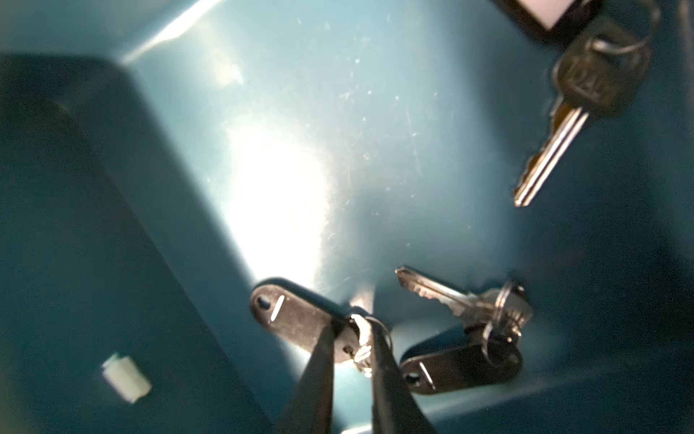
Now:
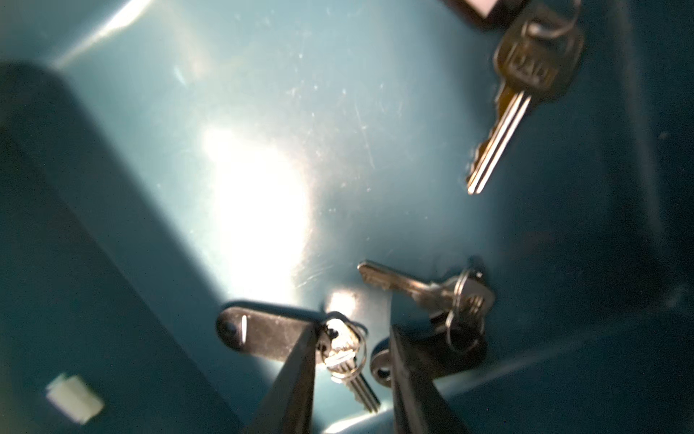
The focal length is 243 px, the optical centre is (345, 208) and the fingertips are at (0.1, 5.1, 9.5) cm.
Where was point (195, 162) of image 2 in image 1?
[248, 158]
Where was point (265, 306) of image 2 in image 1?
[304, 292]
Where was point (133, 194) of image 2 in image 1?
[186, 185]
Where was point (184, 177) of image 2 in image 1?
[232, 172]
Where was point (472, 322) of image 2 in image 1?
[509, 336]
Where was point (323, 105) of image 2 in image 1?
[375, 110]
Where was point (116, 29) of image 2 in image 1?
[182, 28]
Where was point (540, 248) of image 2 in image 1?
[585, 266]
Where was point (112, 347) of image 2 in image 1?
[159, 329]
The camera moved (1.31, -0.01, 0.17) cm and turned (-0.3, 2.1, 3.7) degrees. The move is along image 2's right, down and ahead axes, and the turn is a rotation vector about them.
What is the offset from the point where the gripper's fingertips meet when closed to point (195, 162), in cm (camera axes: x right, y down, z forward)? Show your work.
In image 1: (248, 158)
Lens distortion: small
With the camera's turn undone = (248, 158) rotated by (0.3, -2.1, -3.7) degrees = (234, 163)
Parallax in x = 234 − 195 = 39 px
Pixels from centre = 234 − 345 = -111 px
Depth = (focal length × move right − pixels from centre × move ahead) / parallax = (243 × 1.31 − (-111) × 0.17) / 39 = (318.33 − (-18.87)) / 39 = 337.2 / 39 = 8.6 cm
Right of the camera = (x − centre x) × depth / focal length = (195 − 345) × 8.6 / 243 = -5.3 cm
Down from the camera = (y − centre y) × depth / focal length = (162 − 208) × 8.6 / 243 = -1.6 cm
From the fingertips = (right, down, depth) − fingertips = (-5.3, -1.6, 8.6) − (0.1, 5.1, 9.5) = (-5.4, -6.7, -0.9) cm
If I closed now, would that point be between the fingertips? no
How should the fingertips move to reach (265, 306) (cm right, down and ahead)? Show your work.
In image 1: (304, 292)
Lens distortion: small
With the camera's turn undone = (304, 292) rotated by (0.3, -2.1, -3.7) degrees = (300, 294)
Parallax in x = 300 − 265 = 35 px
Pixels from centre = 300 − 345 = -45 px
Depth = (focal length × move right − pixels from centre × move ahead) / parallax = (243 × 1.31 − (-45) × 0.17) / 35 = (318.33 − (-7.65)) / 35 = 325.98 / 35 = 9.3 cm
Right of the camera ≈ -3.1 cm
Down from the camera ≈ 3.5 cm
From the fingertips = (right, down, depth) − fingertips = (-3.1, 3.5, 9.3) − (0.1, 5.1, 9.5) = (-3.2, -1.6, -0.2) cm
If I closed now, would that point be between the fingertips? maybe
